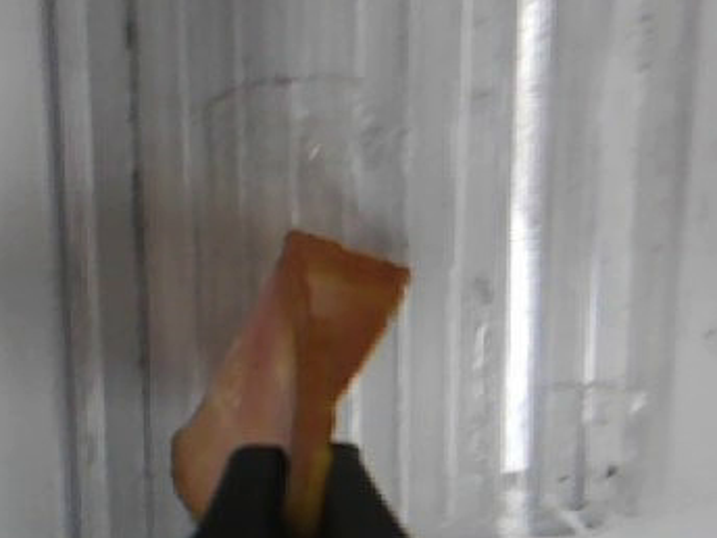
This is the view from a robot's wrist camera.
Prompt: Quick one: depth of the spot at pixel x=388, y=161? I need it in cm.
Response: 21 cm

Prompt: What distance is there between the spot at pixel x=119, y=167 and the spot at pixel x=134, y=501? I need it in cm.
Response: 7 cm

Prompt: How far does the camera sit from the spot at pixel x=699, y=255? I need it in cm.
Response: 24 cm

